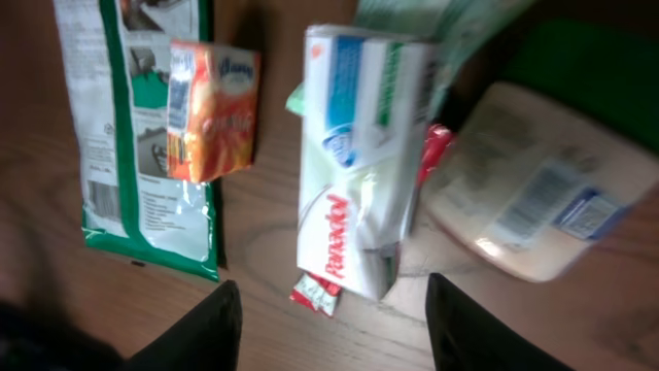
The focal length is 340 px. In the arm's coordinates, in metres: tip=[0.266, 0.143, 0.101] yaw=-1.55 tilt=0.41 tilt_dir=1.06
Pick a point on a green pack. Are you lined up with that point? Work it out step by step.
Green pack: at (147, 210)
Going straight down, the gripper lands at: (374, 234)
Error right in the image ≈ -0.180 m
Error up in the image ≈ -0.020 m (measured in the arm's xy plane; from this camera angle, the point appears above the landing spot)
Image right, in the arm's axes = (cos(yaw), sin(yaw)) = (cos(-1.55), sin(-1.55)) = (0.021, -1.000)
Image up, in the arm's axes = (-sin(yaw), cos(yaw)) = (1.000, 0.021)
Move = error right × image right + error up × image up = -0.180 × (0.021, -1.000) + (-0.020) × (1.000, 0.021) = (-0.024, 0.180) m
Target = tip + move = (0.266, 0.143) + (-0.024, 0.180) = (0.242, 0.323) m
Length of the move = √((-0.024)² + 0.180²) = 0.182 m
Lined up (within 0.02 m)? 0.182 ≥ 0.02, so no
